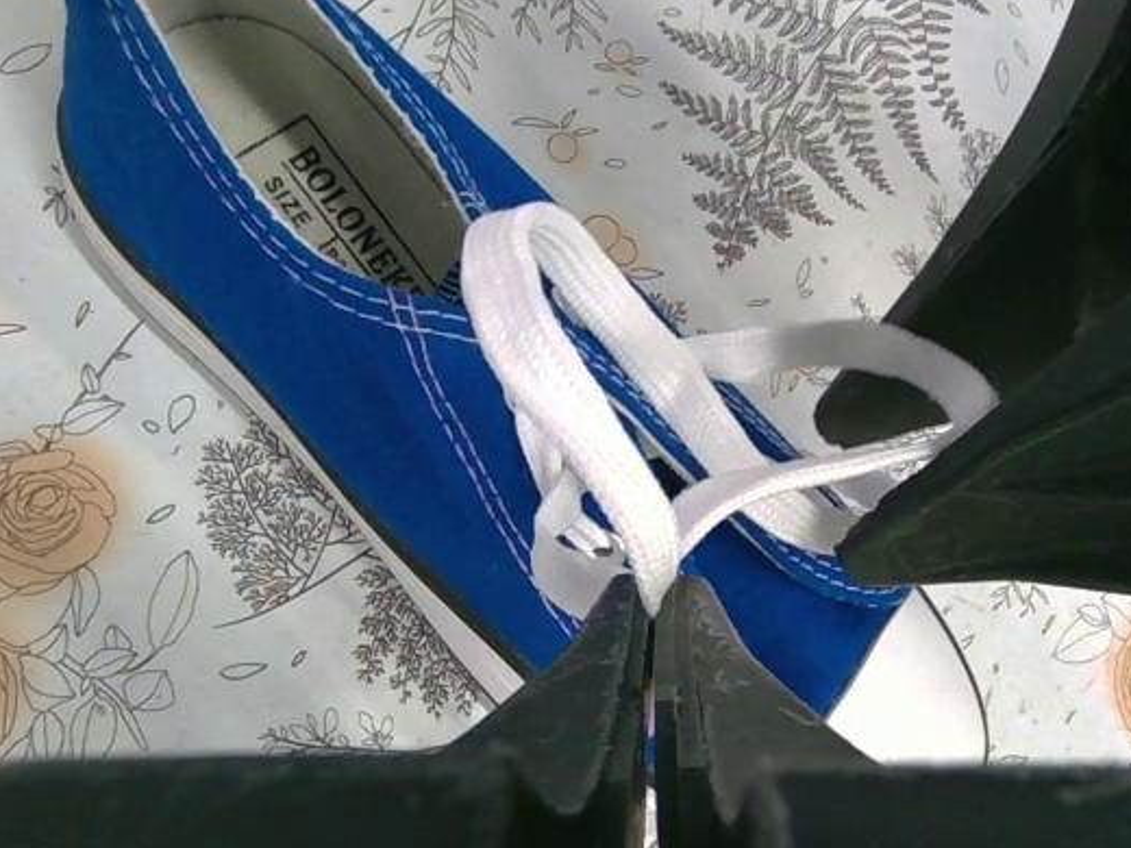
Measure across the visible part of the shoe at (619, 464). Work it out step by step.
Real size ≈ 24.7 cm
Edge pixels: (60, 126), (968, 675)
Size in the image = √((968 − 60)² + (675 − 126)²) = 1061 px
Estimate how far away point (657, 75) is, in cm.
25.6
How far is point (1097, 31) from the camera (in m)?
0.145
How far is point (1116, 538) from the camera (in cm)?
15.9
